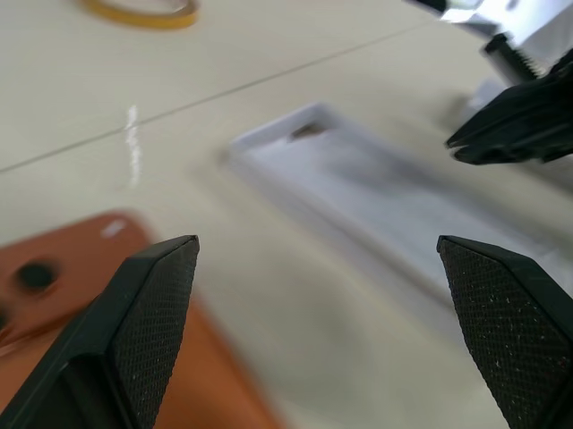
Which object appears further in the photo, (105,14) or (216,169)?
(105,14)

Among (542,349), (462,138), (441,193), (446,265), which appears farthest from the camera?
(441,193)

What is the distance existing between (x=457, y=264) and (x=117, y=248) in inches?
5.02

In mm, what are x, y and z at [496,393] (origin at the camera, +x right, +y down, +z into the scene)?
(45, 38, 74)

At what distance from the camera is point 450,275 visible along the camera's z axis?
9.7 cm

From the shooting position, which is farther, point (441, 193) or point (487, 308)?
point (441, 193)

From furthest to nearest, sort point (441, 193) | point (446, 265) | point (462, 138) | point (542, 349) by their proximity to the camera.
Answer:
point (441, 193) → point (462, 138) → point (446, 265) → point (542, 349)

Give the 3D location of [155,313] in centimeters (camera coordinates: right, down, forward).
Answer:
(-2.7, 2.0, 7.1)

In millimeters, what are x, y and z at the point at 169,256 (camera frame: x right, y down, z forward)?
(-27, 10, 81)

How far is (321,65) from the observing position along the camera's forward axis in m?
0.357

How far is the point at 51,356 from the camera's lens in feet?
0.180

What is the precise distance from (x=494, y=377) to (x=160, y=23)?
1.205ft

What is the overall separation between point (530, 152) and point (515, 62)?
0.072 meters

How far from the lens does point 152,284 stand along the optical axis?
0.071 m

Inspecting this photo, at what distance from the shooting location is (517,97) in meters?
0.162

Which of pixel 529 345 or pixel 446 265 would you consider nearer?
pixel 529 345

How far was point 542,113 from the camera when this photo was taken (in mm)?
159

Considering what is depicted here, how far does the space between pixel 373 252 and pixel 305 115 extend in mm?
131

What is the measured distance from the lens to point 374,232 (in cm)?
20.5

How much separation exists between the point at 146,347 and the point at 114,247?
92 millimetres

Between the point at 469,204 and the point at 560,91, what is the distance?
0.094 m

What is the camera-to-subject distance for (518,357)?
6.7 centimetres

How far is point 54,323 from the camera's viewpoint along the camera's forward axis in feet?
0.407
